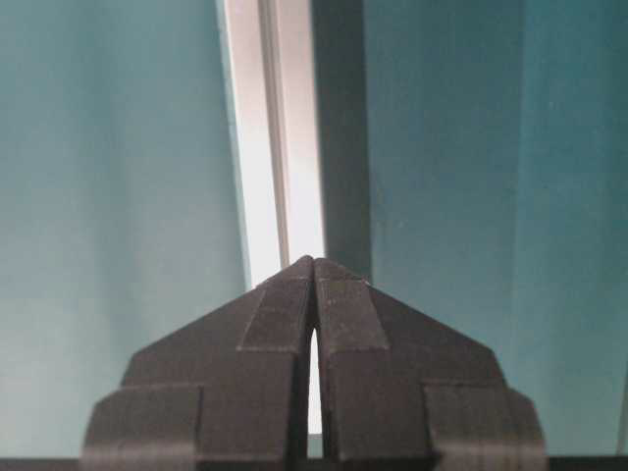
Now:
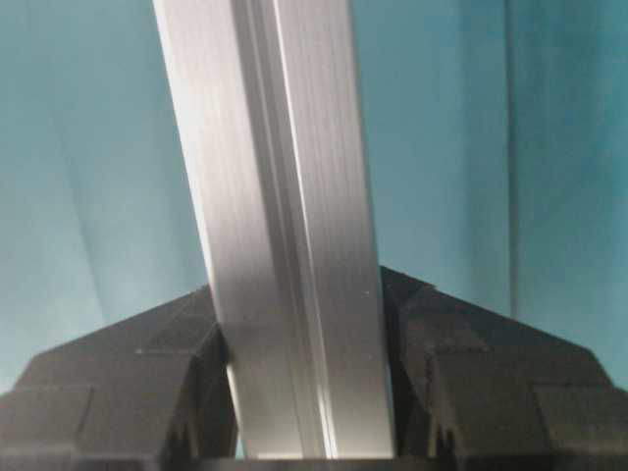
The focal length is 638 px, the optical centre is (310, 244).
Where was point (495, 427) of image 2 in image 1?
on the gripper
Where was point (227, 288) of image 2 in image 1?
moved
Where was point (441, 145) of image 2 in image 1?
[553, 172]
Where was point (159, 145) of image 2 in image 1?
[82, 142]
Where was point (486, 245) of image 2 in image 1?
[603, 333]
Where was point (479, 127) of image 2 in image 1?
[621, 146]
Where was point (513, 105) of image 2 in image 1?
out of view
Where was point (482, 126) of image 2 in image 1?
[627, 145]
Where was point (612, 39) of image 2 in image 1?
out of view
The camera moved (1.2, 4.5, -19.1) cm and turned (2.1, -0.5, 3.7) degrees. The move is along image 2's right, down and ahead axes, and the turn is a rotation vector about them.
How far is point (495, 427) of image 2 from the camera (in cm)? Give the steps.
In image 1: it moves with the camera, so can't triangulate
Depth by eye ≈ 7.3 cm
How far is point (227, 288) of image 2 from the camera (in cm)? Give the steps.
In image 1: it moved, so can't triangulate
Depth by eye ≈ 10.7 cm
